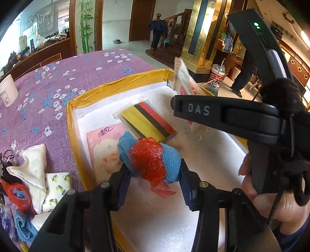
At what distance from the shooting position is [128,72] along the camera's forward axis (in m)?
0.317

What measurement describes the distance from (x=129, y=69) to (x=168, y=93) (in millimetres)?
173

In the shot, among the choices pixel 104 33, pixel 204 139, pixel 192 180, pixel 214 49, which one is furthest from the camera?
pixel 104 33

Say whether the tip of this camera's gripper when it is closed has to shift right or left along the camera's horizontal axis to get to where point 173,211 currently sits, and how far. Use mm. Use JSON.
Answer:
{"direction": "right", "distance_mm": 23}

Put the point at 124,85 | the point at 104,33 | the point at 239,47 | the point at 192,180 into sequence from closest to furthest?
the point at 192,180 < the point at 124,85 < the point at 239,47 < the point at 104,33

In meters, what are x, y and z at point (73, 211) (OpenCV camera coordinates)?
(-0.050, 0.050, 0.048)

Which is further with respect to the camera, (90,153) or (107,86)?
(107,86)

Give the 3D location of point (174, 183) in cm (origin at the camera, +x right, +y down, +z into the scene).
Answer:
(2.6, 6.8, 14.2)

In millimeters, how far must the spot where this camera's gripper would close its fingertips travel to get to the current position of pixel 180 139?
71

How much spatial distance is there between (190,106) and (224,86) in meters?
2.705

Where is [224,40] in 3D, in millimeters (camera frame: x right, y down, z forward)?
(1264, -1619, 1418)

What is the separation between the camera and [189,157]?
0.546 feet

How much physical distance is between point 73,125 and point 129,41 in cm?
498.4

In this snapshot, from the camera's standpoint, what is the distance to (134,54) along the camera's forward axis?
2.596 m

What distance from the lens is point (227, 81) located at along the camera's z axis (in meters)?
2.364

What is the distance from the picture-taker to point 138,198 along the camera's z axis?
126 mm

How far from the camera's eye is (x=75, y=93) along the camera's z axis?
0.238 metres

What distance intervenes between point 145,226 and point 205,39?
206.2cm

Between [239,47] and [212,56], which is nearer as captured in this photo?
[212,56]

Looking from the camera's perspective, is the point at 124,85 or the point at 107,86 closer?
the point at 107,86

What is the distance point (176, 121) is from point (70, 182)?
7.35 inches

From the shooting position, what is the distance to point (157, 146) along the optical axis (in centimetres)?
10.4

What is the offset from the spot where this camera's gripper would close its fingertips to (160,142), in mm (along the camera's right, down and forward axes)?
(8, -20, 23)

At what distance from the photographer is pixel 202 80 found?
200.3 cm

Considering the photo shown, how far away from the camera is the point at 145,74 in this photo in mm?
228

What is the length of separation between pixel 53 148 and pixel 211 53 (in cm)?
229.7

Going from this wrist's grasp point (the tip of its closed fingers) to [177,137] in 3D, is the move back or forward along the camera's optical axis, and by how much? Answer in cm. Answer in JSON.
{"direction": "forward", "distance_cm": 5.6}
